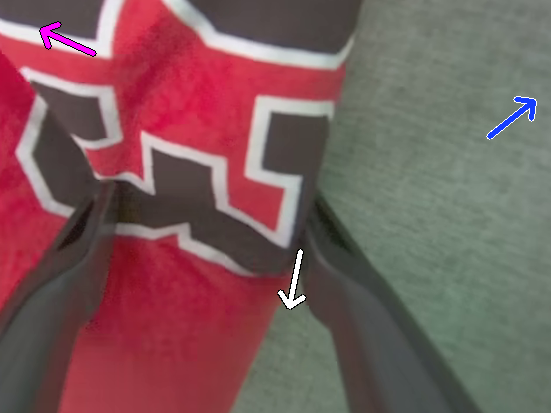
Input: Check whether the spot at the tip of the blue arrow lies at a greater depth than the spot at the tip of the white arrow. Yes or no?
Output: no
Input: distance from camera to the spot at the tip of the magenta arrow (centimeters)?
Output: 6.8 centimeters
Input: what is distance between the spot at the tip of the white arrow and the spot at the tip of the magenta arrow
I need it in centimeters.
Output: 8.4 centimeters
